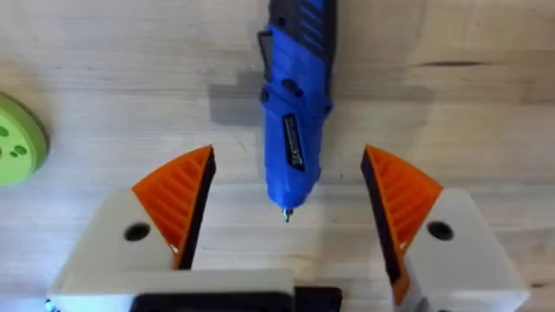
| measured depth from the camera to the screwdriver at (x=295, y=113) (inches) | 8.7 |
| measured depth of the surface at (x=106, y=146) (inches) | 12.0 |
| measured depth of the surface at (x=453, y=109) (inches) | 11.9 |
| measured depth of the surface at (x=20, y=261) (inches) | 14.5 |
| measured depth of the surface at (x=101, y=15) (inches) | 10.0 |
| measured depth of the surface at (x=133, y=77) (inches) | 10.9 |
